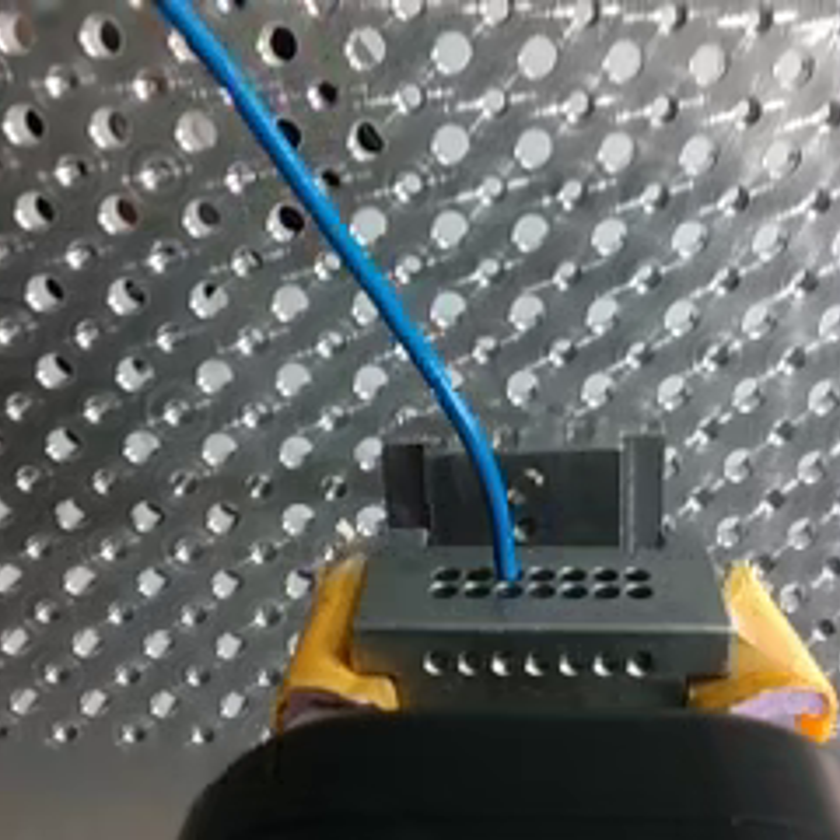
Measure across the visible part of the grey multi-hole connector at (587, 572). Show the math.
Real span ≈ 4.0 cm
Edge pixels: (369, 572), (712, 572)
Span in the image = 712 − 369 = 343 px
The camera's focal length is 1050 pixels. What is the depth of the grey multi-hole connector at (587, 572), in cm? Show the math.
Distance from the camera = focal length × real span ÷ span in the image = 1050 × 4.0 ÷ 343 = 12.2 cm
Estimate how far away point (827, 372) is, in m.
0.28
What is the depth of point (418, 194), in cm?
25.8
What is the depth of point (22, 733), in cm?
31.1
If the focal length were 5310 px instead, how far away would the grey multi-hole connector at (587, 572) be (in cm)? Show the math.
Distance from the camera = focal length × real span ÷ span in the image = 5310 × 4.0 ÷ 343 = 61.9 cm
